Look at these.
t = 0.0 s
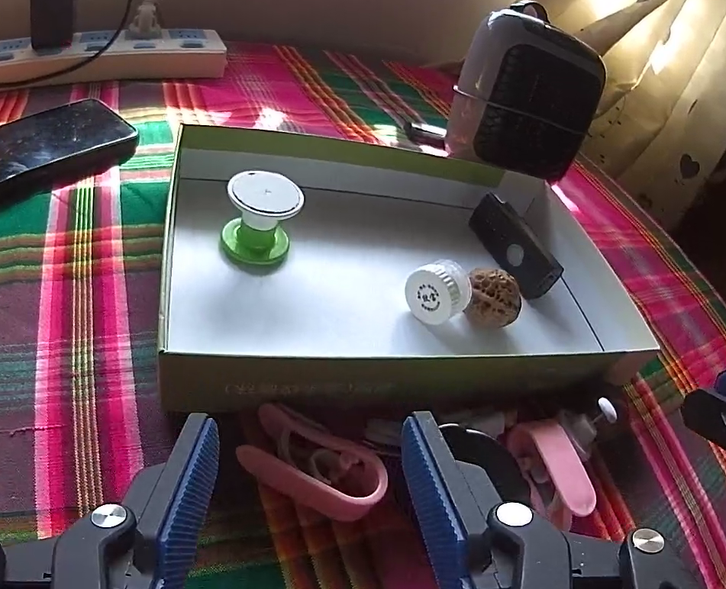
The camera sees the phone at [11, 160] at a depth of 0.200 m.
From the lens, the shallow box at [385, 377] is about 0.160 m away.
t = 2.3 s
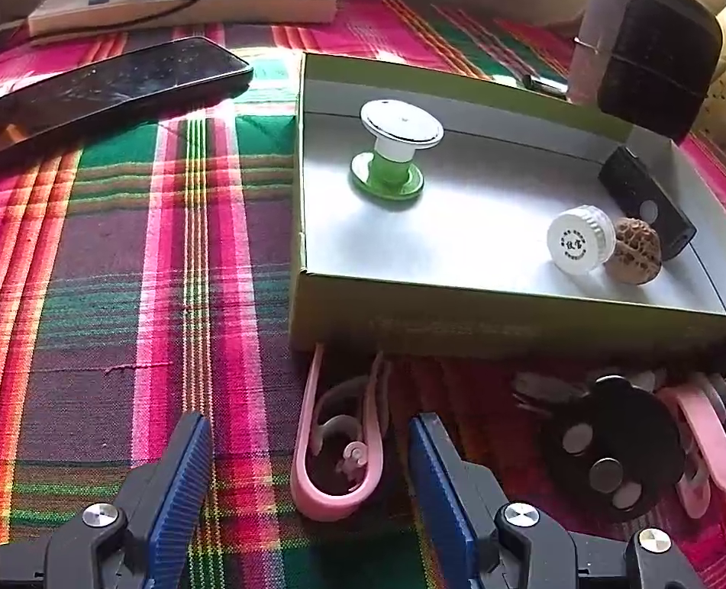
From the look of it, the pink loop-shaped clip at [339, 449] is 0.127 m from the camera.
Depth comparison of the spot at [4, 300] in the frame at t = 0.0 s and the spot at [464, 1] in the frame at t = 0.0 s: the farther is the spot at [464, 1] in the frame at t = 0.0 s.
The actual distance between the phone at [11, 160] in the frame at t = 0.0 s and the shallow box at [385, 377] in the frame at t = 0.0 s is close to 0.230 m.
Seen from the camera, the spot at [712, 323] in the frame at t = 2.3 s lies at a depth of 0.149 m.
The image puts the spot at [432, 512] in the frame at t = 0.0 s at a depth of 0.090 m.
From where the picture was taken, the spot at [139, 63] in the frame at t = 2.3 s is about 0.232 m away.
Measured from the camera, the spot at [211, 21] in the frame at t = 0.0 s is 0.452 m away.
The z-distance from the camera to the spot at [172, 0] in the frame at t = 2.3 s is 0.291 m.
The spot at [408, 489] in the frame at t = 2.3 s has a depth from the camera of 0.124 m.
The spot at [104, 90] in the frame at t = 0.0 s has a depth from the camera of 0.303 m.
